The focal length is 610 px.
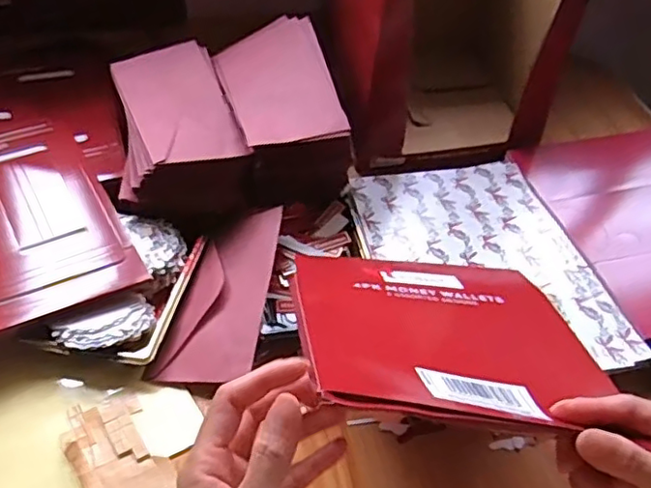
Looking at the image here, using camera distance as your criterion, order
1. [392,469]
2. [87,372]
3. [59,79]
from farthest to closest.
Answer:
[59,79]
[87,372]
[392,469]

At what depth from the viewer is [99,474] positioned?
408 mm

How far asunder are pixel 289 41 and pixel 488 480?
0.473 meters

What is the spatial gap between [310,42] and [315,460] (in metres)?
0.459

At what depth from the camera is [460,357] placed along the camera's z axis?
0.375 meters

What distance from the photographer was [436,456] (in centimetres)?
42.6

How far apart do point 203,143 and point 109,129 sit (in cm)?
14.1

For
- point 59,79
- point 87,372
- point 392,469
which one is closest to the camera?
point 392,469

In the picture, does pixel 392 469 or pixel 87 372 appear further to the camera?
pixel 87 372

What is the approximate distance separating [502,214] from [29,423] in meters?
0.451

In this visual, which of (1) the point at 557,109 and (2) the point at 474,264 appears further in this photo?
(1) the point at 557,109

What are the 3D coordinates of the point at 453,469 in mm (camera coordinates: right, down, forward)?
(91, 161, 420)

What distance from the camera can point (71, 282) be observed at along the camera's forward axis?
506mm

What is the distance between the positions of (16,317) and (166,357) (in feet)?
0.396

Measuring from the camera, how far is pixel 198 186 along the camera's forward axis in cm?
58.1

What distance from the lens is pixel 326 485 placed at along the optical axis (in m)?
0.407

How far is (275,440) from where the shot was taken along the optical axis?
0.271 metres

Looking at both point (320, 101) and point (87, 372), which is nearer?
point (87, 372)

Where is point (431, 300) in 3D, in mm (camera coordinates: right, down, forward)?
(76, 43, 445)

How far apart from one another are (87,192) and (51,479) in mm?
272

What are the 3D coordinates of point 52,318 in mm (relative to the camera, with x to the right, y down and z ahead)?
(-220, 61, 482)

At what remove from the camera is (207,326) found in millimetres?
490

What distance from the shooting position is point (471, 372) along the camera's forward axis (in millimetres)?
363
